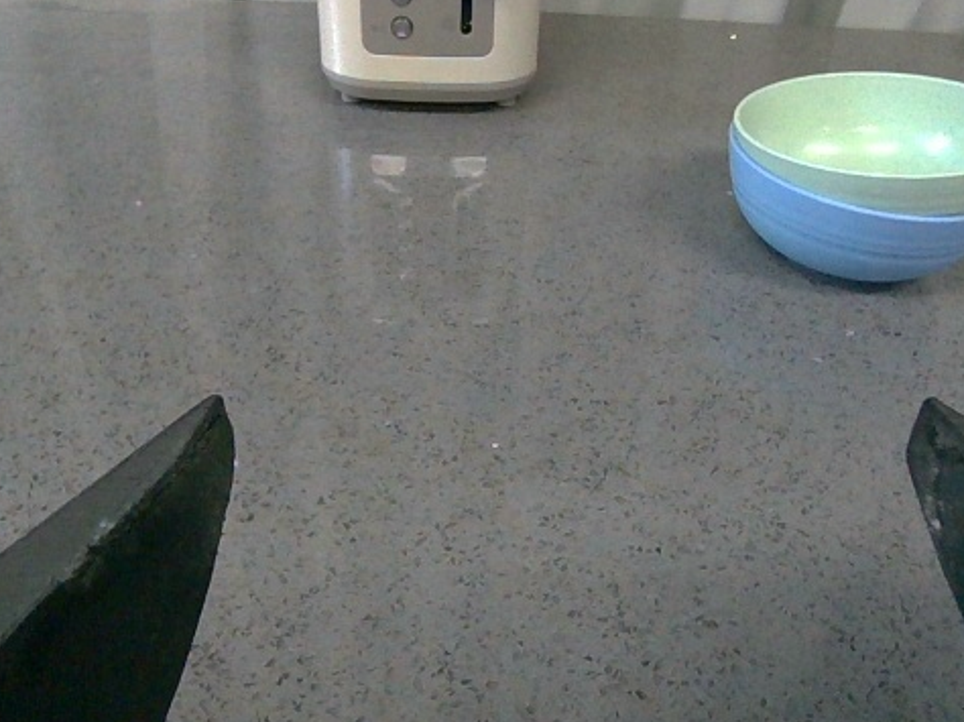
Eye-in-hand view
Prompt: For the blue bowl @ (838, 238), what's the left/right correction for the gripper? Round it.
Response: 16 centimetres right

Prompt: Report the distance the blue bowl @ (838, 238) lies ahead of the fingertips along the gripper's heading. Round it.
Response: around 25 centimetres

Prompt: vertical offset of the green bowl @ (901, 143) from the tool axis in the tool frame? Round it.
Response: 10 centimetres down

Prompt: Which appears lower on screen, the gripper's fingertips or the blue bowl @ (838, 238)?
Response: the gripper's fingertips

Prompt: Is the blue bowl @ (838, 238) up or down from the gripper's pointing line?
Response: down

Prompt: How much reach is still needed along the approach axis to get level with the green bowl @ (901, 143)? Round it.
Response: around 35 centimetres

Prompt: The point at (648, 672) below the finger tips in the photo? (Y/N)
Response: Y

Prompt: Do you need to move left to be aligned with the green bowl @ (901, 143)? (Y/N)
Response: N

